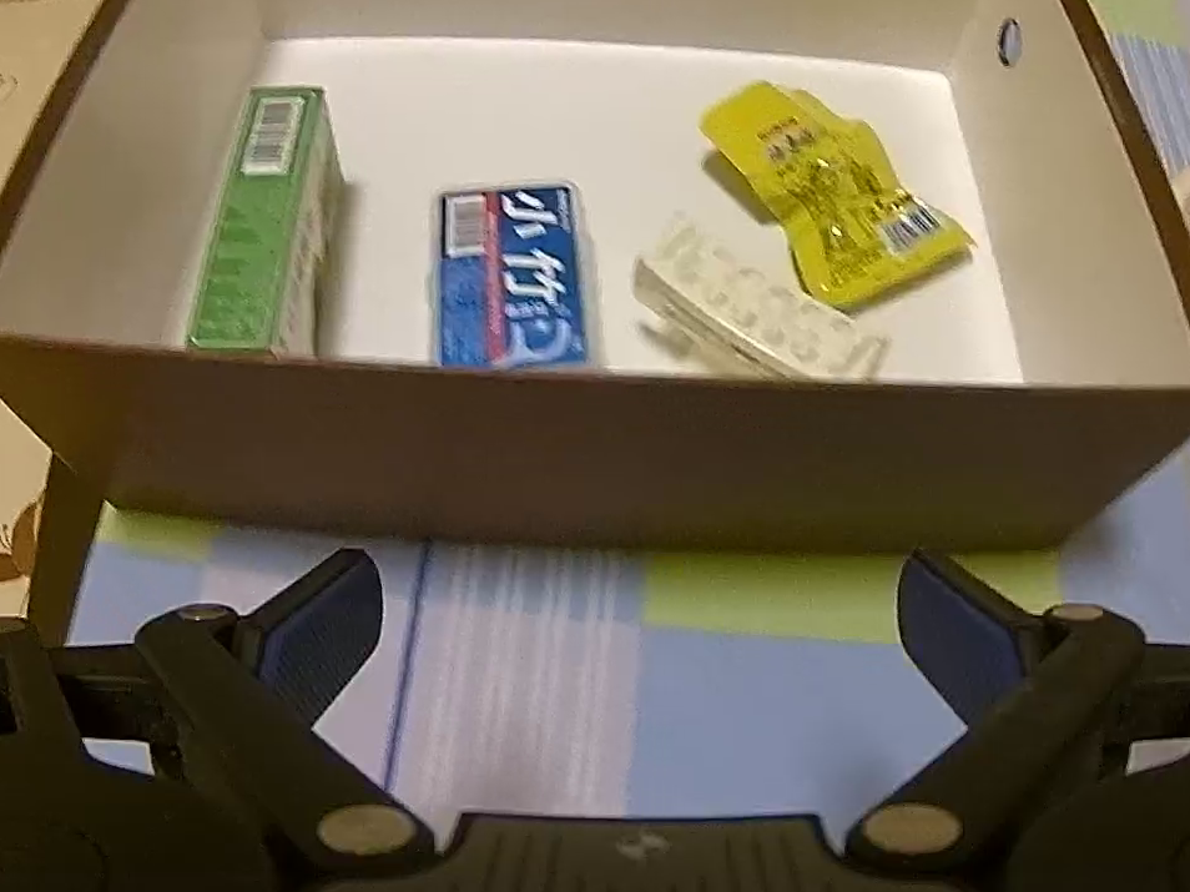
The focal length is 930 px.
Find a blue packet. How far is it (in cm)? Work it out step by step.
Location: (513, 277)
Opposite edges: (436, 278), (583, 275)
Size in the image = sqrt((583 - 436)**2 + (278 - 275)**2) = 147 px
Actual size ~ 5.1 cm
Depth = focal length * actual size / size in the image = 930 * 5.1 / 147 = 32.3 cm
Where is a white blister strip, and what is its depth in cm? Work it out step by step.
Location: (751, 306)
Opposite edges: (732, 358), (777, 283)
Size in the image = sqrt((777 - 732)**2 + (358 - 283)**2) = 87 px
Actual size ~ 2.9 cm
Depth = focal length * actual size / size in the image = 930 * 2.9 / 87 = 31.0 cm
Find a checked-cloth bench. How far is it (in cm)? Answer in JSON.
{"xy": [765, 606], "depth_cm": 29.2}
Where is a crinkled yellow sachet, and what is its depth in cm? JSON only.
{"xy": [833, 195], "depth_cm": 36.5}
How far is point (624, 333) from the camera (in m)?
0.343
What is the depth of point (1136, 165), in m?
0.263
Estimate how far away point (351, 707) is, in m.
0.264
